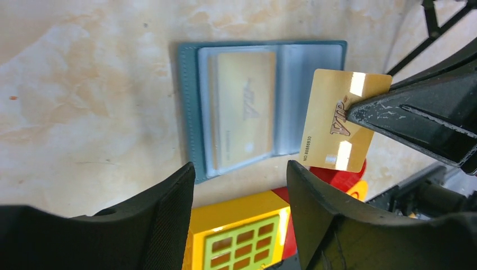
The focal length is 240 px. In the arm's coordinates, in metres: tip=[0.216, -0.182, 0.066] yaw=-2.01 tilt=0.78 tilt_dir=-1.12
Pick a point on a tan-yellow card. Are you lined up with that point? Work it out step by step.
Tan-yellow card: at (337, 140)
Spot straight below the gripper: (213, 147)
Gap right in the picture ≈ 0.095 m
Gap up in the picture ≈ 0.000 m
Picture right, in the arm's axes = (cos(yaw), sin(yaw)) = (cos(-2.01), sin(-2.01)) = (-0.425, -0.905)
Picture up, in the arm's axes = (-sin(yaw), cos(yaw)) = (0.905, -0.425)
Move = gap right * picture right + gap up * picture up = 0.095 * (-0.425, -0.905) + 0.000 * (0.905, -0.425) = (-0.040, -0.086) m
Target = tip + move = (0.216, -0.182) + (-0.040, -0.086) = (0.176, -0.268) m
Distance to move = sqrt((-0.040)^2 + (-0.086)^2) = 0.095 m
Lined up (within 0.02 m)? 0.095 >= 0.02, so no
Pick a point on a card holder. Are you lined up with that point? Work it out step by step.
Card holder: at (247, 79)
Spot straight below the gripper: (213, 147)
Gap right in the picture ≈ 0.030 m
Gap up in the picture ≈ 0.049 m
Picture right, in the arm's axes = (cos(yaw), sin(yaw)) = (cos(-2.01), sin(-2.01)) = (-0.425, -0.905)
Picture up, in the arm's axes = (-sin(yaw), cos(yaw)) = (0.905, -0.425)
Move = gap right * picture right + gap up * picture up = 0.030 * (-0.425, -0.905) + 0.049 * (0.905, -0.425) = (0.032, -0.048) m
Target = tip + move = (0.216, -0.182) + (0.032, -0.048) = (0.248, -0.230) m
Distance to move = sqrt(0.032^2 + (-0.048)^2) = 0.058 m
Lined up (within 0.02 m)? 0.058 >= 0.02, so no
